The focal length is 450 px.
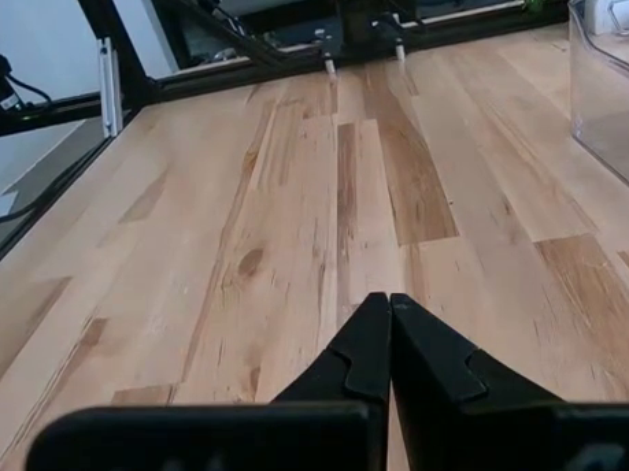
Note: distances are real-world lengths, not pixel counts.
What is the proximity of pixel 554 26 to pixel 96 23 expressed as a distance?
65.5cm

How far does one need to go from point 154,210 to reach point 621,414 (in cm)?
45.1

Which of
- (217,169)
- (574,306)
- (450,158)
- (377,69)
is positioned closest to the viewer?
(574,306)

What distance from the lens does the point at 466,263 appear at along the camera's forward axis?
28.6cm

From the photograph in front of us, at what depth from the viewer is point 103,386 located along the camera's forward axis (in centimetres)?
27.5

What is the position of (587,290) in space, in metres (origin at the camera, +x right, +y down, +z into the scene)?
(0.156, 0.032, 0.246)

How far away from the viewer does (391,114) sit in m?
0.503

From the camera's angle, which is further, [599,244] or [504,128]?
[504,128]

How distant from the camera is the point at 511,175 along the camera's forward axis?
13.87 inches

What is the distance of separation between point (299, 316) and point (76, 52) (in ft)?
10.077

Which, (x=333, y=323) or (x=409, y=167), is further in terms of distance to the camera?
(x=409, y=167)

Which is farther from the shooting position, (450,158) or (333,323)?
(450,158)

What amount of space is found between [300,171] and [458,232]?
182 millimetres

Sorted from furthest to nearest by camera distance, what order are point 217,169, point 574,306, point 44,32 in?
point 44,32
point 217,169
point 574,306

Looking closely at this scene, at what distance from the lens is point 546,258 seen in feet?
0.898

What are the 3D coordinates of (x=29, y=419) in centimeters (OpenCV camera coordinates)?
(-16.4, 10.6, 26.8)

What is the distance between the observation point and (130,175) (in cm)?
52.4

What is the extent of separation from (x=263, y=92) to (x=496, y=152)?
394 millimetres

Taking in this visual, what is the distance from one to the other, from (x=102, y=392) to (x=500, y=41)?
64.3 centimetres

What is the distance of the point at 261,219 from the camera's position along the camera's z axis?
38.8 centimetres

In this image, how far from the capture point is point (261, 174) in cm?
45.5

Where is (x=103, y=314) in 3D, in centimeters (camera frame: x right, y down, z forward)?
(-15.1, 5.7, 33.2)

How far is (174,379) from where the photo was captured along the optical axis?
0.267 m
